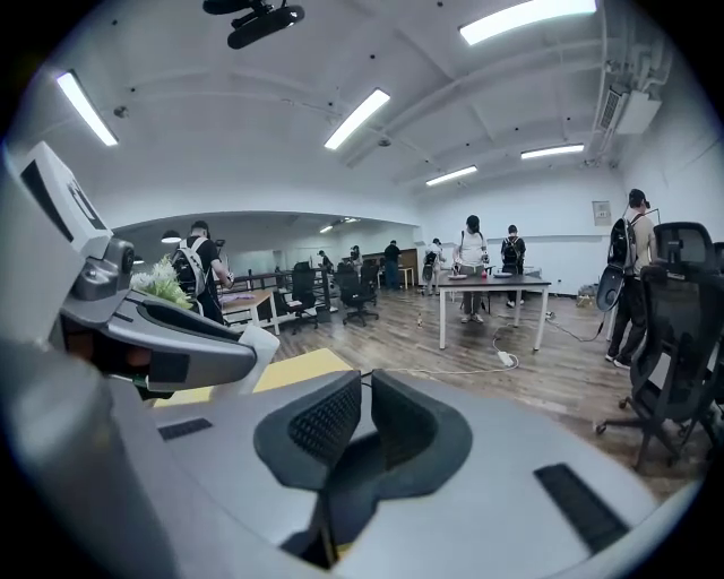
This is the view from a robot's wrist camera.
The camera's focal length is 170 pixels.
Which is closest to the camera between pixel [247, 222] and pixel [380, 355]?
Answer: Pixel [380, 355].
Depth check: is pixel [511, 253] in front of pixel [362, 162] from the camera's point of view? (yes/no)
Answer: Yes.
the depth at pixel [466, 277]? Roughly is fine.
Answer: 2.0 m.
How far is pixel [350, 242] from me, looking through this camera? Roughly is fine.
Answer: 6.2 m.
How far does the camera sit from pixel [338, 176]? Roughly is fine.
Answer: 3.5 m.
